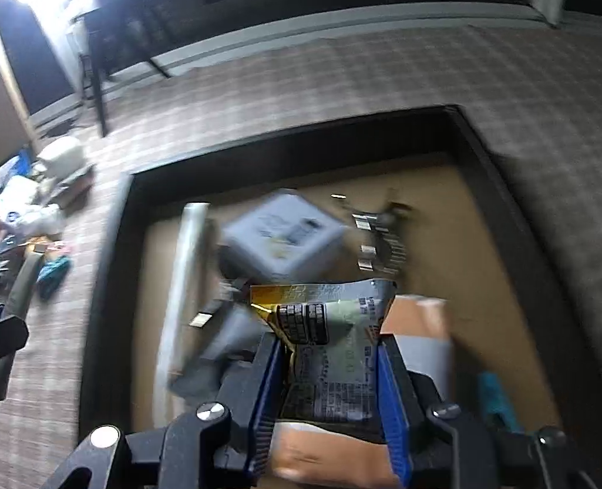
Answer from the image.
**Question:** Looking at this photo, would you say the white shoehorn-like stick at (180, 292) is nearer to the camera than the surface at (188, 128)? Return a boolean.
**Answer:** True

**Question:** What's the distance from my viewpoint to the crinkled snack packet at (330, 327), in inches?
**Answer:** 4.4 inches

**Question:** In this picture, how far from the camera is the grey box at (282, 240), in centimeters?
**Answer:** 24.7 centimeters

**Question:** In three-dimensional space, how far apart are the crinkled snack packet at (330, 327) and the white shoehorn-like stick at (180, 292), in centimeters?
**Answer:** 16.8 centimeters

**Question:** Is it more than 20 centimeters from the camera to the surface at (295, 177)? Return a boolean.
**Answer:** True

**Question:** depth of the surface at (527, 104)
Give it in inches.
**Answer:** 13.7 inches

